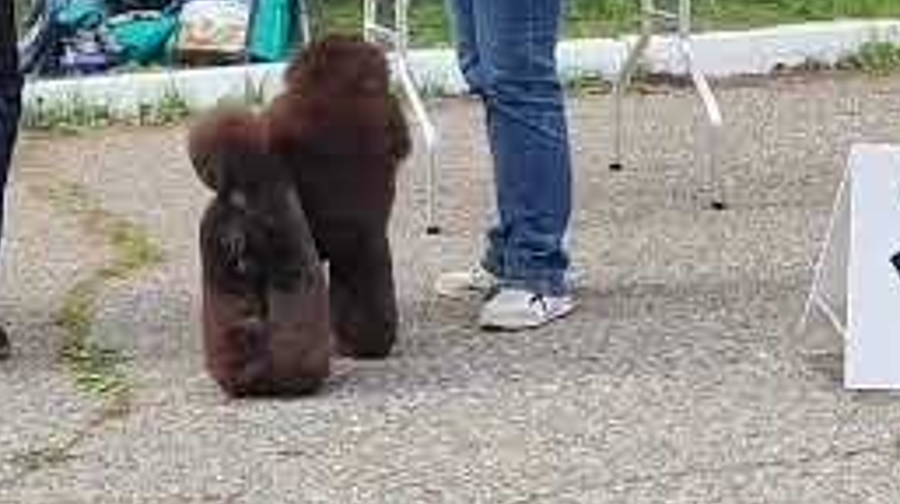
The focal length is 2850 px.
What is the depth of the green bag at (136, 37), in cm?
937.5
